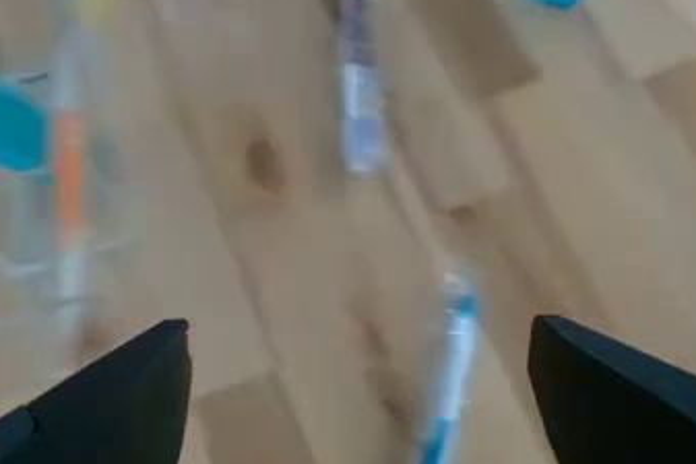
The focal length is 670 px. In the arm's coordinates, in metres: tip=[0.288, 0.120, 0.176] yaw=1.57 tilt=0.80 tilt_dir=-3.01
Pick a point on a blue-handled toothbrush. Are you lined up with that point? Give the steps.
Blue-handled toothbrush: pixel (436, 423)
Going straight down, the gripper lands at: (397, 458)
Offset right in the picture ~ 0.017 m
Offset up in the picture ~ 0.013 m
Picture right, in the arm's axes = (cos(yaw), sin(yaw)) = (cos(1.57), sin(1.57)) = (0.001, 1.000)
Picture up, in the arm's axes = (-sin(yaw), cos(yaw)) = (-1.000, 0.001)
Move = offset right * picture right + offset up * picture up = 0.017 * (0.001, 1.000) + 0.013 * (-1.000, 0.001) = (-0.013, 0.017) m
New position = tip + move = (0.288, 0.120) + (-0.013, 0.017) = (0.275, 0.137) m
Length of the move = sqrt((-0.013)**2 + 0.017**2) = 0.021 m
Lined up (within 0.02 m)? 0.021 >= 0.02, so no
